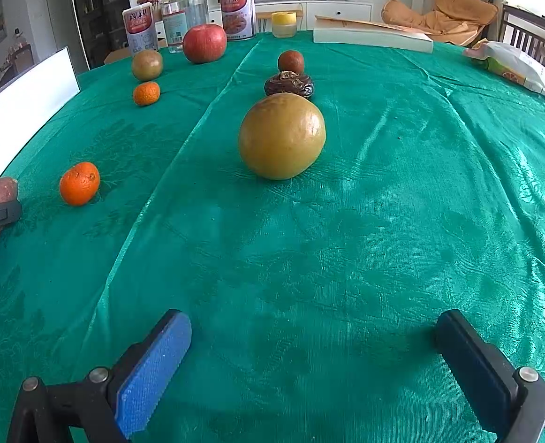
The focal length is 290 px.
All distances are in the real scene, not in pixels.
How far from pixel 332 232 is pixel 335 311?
0.043 m

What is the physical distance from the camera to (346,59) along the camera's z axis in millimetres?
333

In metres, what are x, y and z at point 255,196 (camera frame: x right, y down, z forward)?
(-0.010, -0.014, 0.164)

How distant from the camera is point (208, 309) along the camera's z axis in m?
0.120

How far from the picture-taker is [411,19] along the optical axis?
1.514 m

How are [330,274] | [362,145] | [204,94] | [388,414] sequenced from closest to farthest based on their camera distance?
1. [388,414]
2. [330,274]
3. [362,145]
4. [204,94]

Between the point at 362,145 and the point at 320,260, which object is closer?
the point at 320,260

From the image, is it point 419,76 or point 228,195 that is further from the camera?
point 419,76

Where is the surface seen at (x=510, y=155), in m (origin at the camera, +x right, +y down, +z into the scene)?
(0.192, -0.057, 0.173)

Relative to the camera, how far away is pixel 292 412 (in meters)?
0.087

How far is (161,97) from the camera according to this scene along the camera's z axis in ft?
0.980

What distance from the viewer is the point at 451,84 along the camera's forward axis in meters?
0.275

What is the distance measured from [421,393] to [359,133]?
0.579 feet

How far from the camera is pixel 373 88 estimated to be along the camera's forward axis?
0.260m

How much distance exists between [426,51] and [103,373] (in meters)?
0.547

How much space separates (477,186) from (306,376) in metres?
0.158

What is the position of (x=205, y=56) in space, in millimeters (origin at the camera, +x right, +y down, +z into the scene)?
(-104, -235, 360)

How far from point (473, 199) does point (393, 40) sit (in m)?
0.378

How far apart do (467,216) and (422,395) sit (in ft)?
0.343

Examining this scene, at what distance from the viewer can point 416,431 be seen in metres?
0.074

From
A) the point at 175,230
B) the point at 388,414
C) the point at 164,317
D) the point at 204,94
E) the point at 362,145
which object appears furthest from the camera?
the point at 204,94

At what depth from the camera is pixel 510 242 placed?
121mm
